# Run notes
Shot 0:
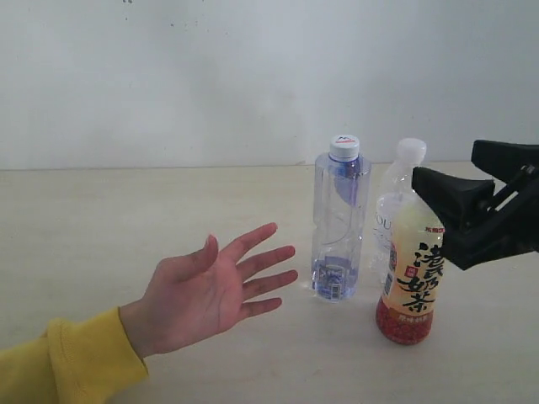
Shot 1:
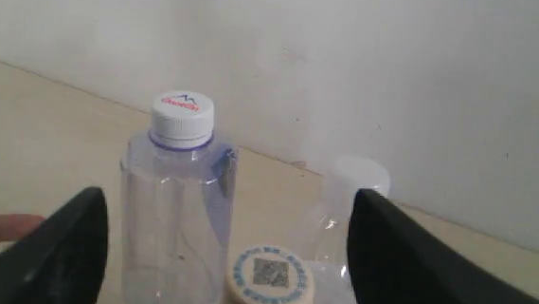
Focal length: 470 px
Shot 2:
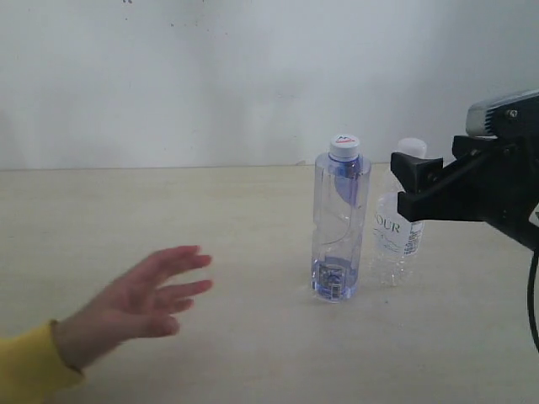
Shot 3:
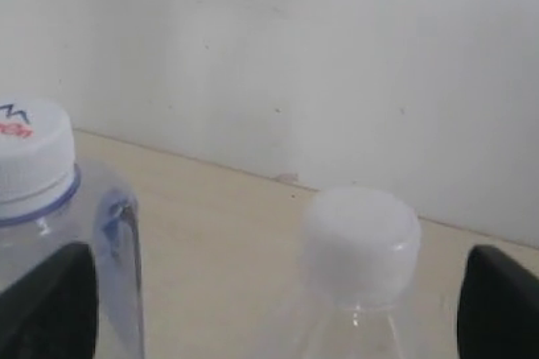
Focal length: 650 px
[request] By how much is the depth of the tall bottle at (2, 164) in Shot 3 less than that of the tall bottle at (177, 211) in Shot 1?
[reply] 9.2 cm
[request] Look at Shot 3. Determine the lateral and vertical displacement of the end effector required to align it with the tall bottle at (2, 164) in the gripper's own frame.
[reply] Left by 6.4 cm and up by 0.9 cm
